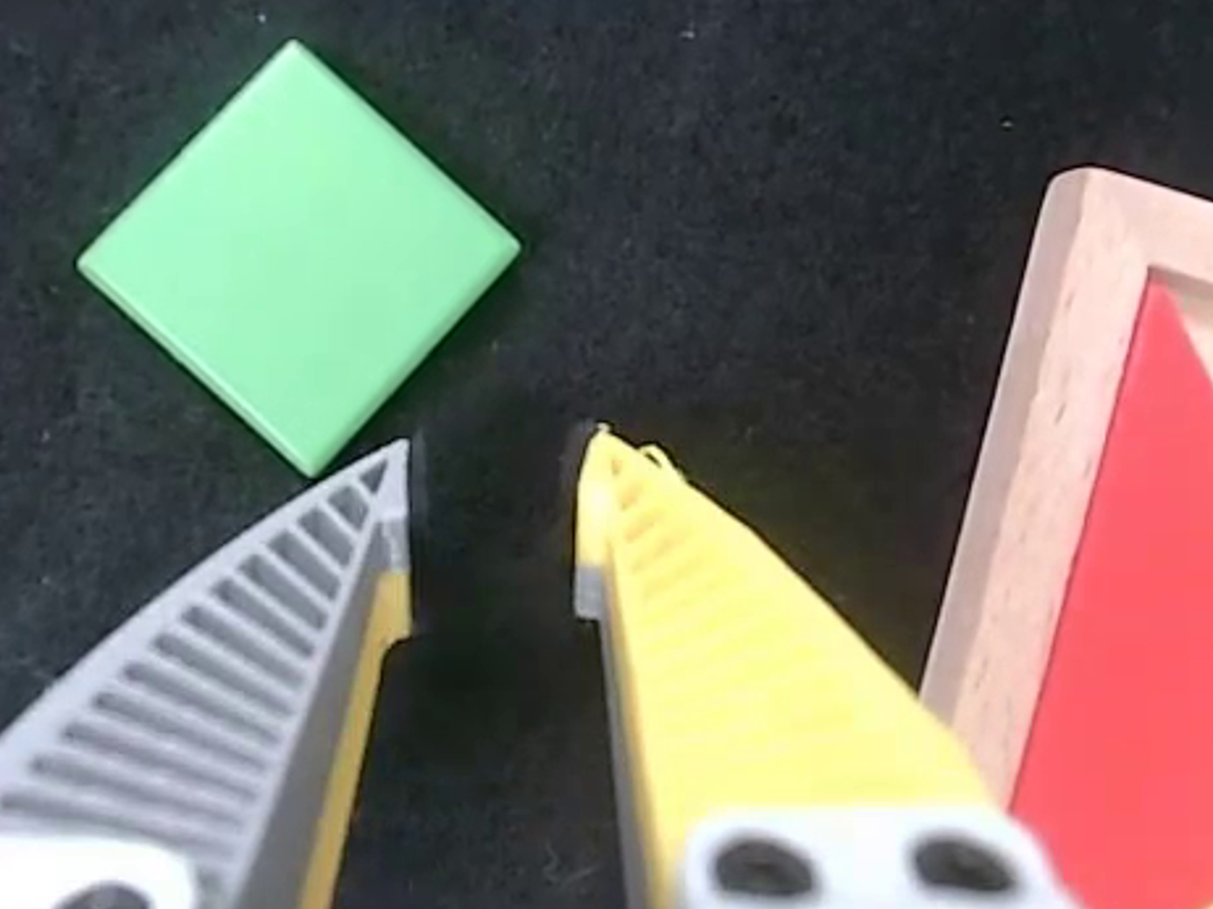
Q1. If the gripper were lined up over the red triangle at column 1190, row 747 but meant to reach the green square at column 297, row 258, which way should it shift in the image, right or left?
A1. Left.

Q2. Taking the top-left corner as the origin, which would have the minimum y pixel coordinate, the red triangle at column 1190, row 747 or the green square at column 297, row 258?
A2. The green square.

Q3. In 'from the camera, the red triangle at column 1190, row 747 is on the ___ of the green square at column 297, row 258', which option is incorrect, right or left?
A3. Left.

